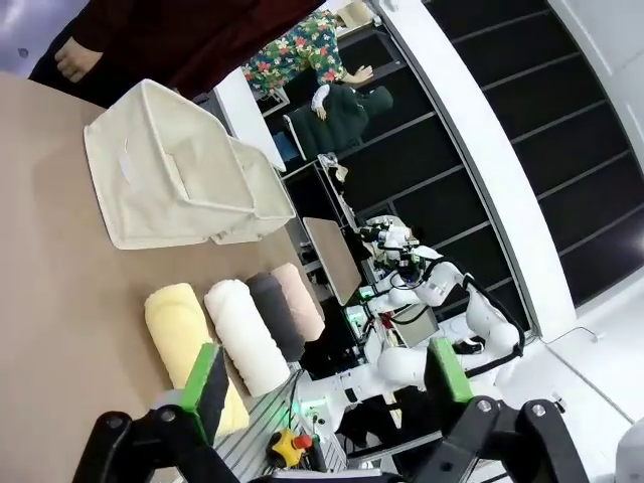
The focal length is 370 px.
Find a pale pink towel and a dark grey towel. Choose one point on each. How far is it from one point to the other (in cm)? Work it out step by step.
Pale pink towel: pixel (309, 324), depth ≈ 94.4 cm
Dark grey towel: pixel (265, 287), depth ≈ 77.1 cm
Gap in the image plane ≈ 14.7 cm
Depth gap = 94.4 − 77.1 = 17.3 cm
Total distance = √(gap in the image plane² + depth gap²) = √(14.7² + 17.3²) = 22.7 cm
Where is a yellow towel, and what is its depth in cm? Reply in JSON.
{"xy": [175, 319], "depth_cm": 44.0}
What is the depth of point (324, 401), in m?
1.057
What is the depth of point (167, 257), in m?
0.581
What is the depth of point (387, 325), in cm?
264.2
